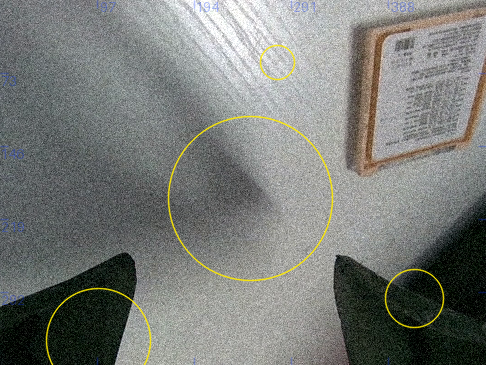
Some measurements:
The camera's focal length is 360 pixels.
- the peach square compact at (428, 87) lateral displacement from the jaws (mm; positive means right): 91
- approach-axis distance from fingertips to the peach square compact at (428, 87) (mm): 75
